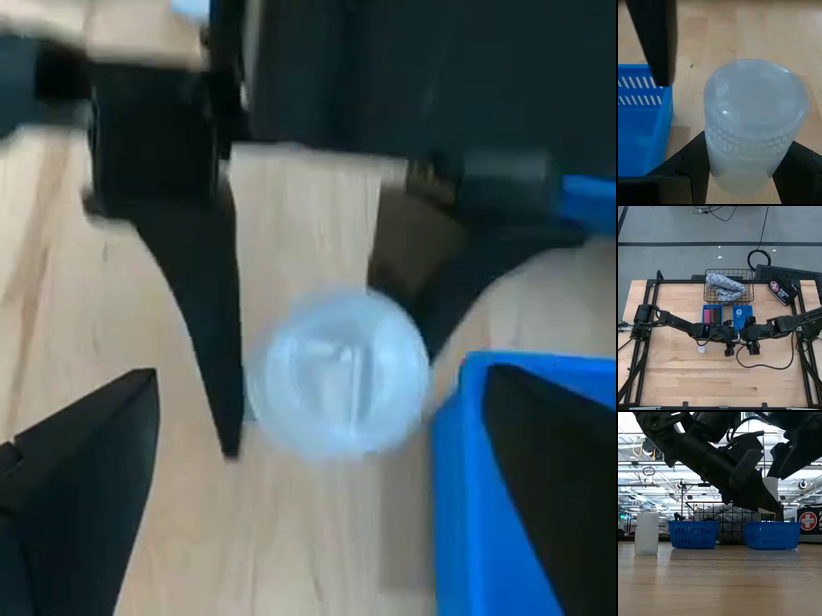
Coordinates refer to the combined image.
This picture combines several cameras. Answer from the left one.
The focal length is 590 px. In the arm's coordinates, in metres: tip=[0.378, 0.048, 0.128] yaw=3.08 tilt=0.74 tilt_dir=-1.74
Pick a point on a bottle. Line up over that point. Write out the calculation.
Bottle: pixel (337, 376)
Going straight down, the gripper lands at: (324, 389)
Gap right in the image ≈ 0.002 m
Gap up in the image ≈ 0.002 m
Image right, in the arm's axes = (cos(yaw), sin(yaw)) = (cos(3.08), sin(3.08)) = (-0.998, 0.062)
Image up, in the arm's axes = (-sin(yaw), cos(yaw)) = (-0.062, -0.998)
Move = gap right × image right + gap up × image up = 0.002 × (-0.998, 0.062) + 0.002 × (-0.062, -0.998) = (-0.002, -0.002) m
New position = tip + move = (0.378, 0.048) + (-0.002, -0.002) = (0.376, 0.046) m
Distance to move = √((-0.002)² + (-0.002)²) = 0.003 m
Lined up before the move (within 0.02 m)? 0.003 < 0.02, so yes
